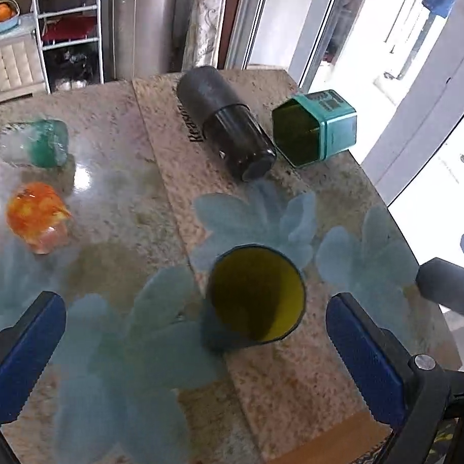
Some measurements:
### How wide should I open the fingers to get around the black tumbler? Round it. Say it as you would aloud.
eight centimetres

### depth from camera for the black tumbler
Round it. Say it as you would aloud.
forty-one centimetres

